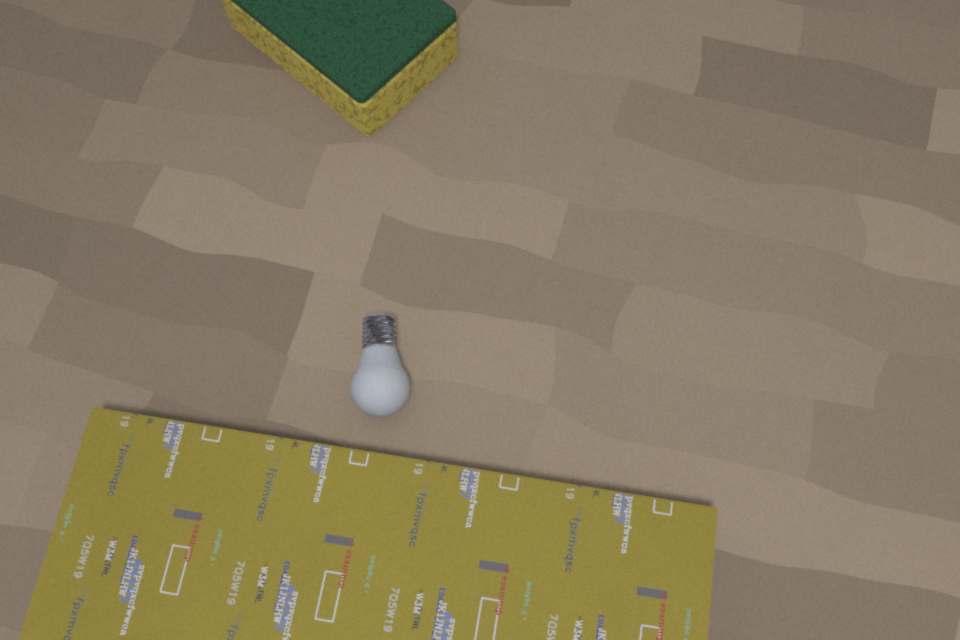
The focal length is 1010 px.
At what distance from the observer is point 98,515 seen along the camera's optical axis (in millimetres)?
364

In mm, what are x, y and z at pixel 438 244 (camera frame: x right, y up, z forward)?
(-18, 32, 431)

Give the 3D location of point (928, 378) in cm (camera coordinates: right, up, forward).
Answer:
(18.1, -2.4, 40.6)

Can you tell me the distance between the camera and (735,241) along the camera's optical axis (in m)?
0.430

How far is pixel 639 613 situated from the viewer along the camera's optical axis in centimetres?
34.9

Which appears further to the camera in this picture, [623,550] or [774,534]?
[774,534]

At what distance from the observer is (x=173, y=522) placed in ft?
1.190

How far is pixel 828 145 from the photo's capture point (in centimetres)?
44.6

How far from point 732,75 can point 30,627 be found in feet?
1.198

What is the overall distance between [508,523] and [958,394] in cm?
19.1

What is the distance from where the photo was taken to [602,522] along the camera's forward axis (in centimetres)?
36.1

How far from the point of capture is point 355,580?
354 millimetres

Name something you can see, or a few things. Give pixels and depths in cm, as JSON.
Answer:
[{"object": "bulb", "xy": [380, 369], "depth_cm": 38.7}]

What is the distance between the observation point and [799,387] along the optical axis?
40.6cm

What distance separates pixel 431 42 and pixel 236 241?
120mm

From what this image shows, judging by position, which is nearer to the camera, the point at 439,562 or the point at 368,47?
the point at 439,562

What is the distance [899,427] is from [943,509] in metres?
0.035

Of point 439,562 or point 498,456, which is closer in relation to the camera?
point 439,562
